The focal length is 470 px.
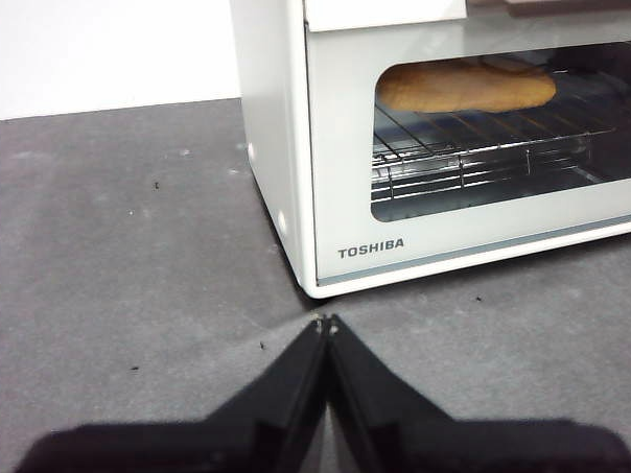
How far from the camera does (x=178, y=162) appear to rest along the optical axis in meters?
0.517

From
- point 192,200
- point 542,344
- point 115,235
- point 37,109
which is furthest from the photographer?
point 37,109

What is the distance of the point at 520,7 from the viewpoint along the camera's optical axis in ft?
0.631

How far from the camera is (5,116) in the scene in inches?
26.05

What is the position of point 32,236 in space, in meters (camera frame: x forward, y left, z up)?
(0.398, 0.232, 0.000)

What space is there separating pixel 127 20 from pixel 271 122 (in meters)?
0.470

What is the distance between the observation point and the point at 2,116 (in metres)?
0.661

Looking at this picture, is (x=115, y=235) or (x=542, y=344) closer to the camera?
(x=542, y=344)

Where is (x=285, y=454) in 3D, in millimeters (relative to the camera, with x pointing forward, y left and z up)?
(72, 4, -33)

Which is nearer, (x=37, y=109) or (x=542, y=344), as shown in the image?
(x=542, y=344)

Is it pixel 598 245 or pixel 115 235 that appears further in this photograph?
pixel 115 235

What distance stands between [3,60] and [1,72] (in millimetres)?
17

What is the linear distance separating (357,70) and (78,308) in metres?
0.239

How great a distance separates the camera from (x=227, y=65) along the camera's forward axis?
68.3cm

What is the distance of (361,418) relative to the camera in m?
0.079

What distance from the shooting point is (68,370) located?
27.4 centimetres

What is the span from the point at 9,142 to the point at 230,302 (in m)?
0.437

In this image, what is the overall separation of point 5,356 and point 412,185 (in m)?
0.307

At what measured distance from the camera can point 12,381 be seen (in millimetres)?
269

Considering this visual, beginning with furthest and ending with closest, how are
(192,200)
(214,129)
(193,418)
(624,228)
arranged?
(214,129) > (192,200) > (624,228) > (193,418)

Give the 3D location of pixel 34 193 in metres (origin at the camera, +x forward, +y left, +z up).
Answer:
(0.464, 0.269, 0.041)

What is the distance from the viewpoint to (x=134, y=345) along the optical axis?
0.949 feet
